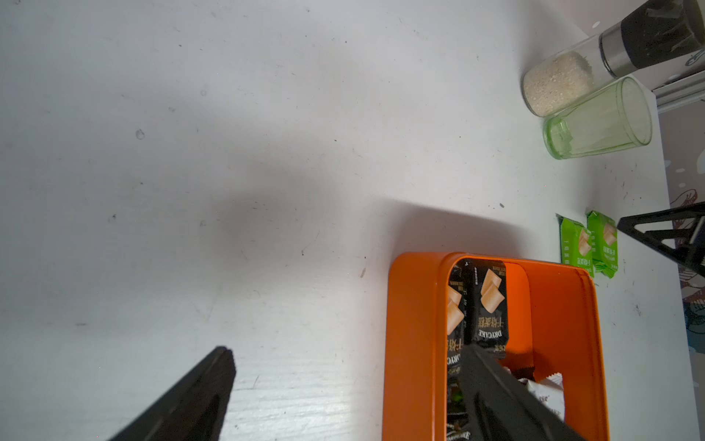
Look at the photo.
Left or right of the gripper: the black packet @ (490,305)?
Right

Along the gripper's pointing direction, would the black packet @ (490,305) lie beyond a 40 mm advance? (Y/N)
Y

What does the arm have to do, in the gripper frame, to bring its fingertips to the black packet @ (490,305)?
Right 118 mm, then down 67 mm, then forward 89 mm

